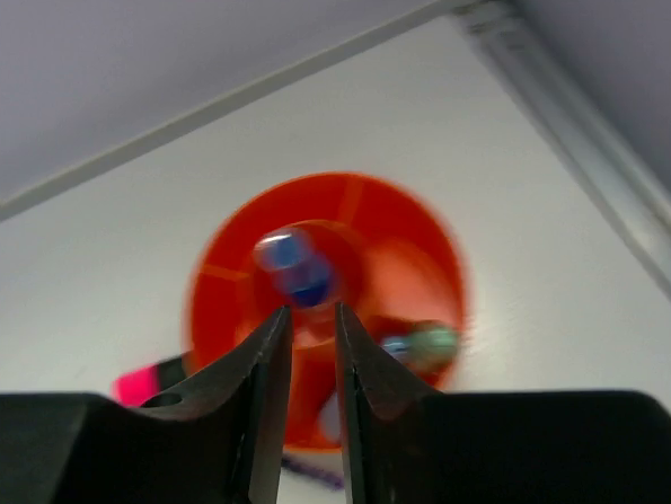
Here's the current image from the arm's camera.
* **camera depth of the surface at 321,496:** 0.269 metres.
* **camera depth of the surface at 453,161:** 0.344 metres.
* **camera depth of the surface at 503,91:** 0.360 metres.
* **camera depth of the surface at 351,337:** 0.111 metres.
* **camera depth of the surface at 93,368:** 0.339 metres.
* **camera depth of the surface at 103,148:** 0.444 metres.
